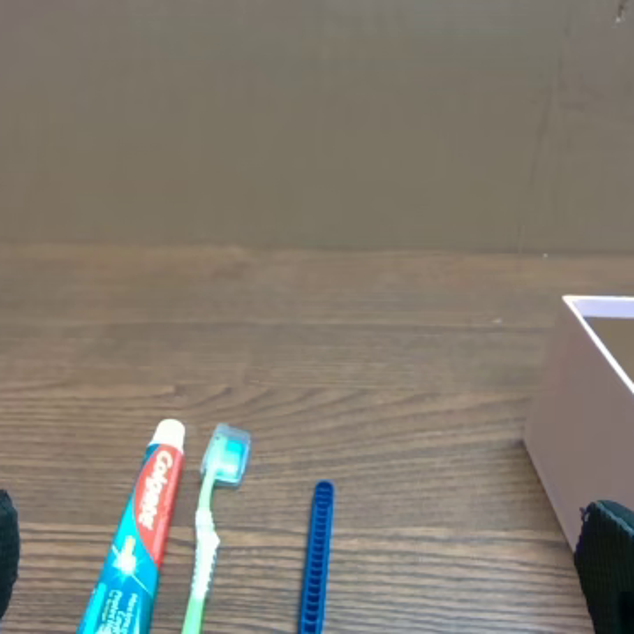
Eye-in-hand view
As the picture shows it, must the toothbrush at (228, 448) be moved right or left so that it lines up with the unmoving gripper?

right

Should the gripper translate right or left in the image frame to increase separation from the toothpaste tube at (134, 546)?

right

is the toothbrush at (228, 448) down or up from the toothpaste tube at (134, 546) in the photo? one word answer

up

